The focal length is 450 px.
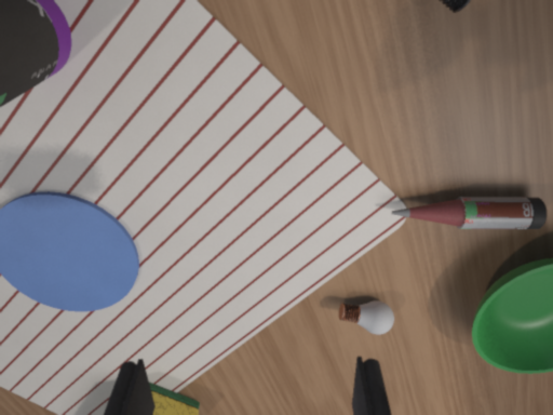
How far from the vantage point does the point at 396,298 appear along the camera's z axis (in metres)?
0.310

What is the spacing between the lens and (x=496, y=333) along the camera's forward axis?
312 millimetres

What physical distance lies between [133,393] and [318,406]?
289 mm

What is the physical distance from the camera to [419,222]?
0.909 ft

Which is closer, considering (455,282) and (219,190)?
(219,190)

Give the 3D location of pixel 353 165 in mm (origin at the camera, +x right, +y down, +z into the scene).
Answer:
(44, -24, 255)

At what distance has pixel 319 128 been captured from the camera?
243 millimetres

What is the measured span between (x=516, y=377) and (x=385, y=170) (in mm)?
222

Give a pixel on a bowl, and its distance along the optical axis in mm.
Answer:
[517,320], 314 mm

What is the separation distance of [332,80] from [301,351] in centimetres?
20.6

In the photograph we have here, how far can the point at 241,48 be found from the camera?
8.74 inches

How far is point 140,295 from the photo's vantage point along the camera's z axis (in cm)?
30.8

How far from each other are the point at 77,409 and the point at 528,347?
1.174 feet

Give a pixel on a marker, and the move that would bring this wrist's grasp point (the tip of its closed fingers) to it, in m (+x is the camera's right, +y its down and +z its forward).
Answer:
(483, 213), offset (0.124, -0.049, 0.117)

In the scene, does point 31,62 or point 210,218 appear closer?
point 31,62

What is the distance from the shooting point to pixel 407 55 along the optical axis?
225 mm

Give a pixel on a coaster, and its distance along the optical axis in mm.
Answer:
[66,252], 284 mm

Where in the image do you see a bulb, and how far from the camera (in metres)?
(368,316), 0.296 metres

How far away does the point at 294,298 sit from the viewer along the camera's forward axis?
1.011 ft

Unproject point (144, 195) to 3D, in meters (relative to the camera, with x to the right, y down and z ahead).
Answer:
(-0.079, -0.007, 0.266)
